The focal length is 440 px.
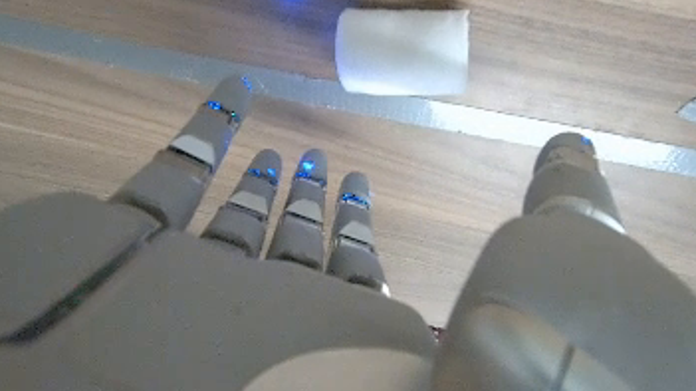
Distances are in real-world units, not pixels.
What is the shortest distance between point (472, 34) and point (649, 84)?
0.284ft

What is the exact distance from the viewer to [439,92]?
183 millimetres

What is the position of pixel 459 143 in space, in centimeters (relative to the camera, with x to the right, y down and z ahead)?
(6.6, -2.8, 25.1)

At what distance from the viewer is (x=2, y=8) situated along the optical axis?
0.25 metres

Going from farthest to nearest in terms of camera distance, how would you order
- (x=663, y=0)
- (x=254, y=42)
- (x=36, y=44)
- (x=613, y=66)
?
(x=36, y=44)
(x=254, y=42)
(x=613, y=66)
(x=663, y=0)

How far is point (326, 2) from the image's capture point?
0.20 metres

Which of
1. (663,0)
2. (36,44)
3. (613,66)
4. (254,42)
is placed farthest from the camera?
(36,44)

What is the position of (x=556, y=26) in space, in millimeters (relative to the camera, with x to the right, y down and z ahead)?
(93, -69, 183)

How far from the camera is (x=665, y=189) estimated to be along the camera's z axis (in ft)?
0.79

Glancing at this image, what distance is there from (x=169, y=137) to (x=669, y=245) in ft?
1.12

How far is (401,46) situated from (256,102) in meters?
0.11

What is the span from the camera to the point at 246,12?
8.41 inches

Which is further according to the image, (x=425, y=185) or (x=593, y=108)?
(x=425, y=185)

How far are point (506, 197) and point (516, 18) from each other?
0.12 m

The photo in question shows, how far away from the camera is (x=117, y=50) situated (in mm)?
253

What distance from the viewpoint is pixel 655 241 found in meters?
0.28

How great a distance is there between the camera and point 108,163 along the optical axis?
1.151 ft

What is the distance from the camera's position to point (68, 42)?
257 millimetres

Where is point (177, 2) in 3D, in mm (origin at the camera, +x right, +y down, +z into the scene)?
(-83, -89, 218)

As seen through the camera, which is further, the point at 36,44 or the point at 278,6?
the point at 36,44

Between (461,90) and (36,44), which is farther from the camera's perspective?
(36,44)

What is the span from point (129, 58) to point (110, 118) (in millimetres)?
63

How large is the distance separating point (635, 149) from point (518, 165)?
6.1 cm
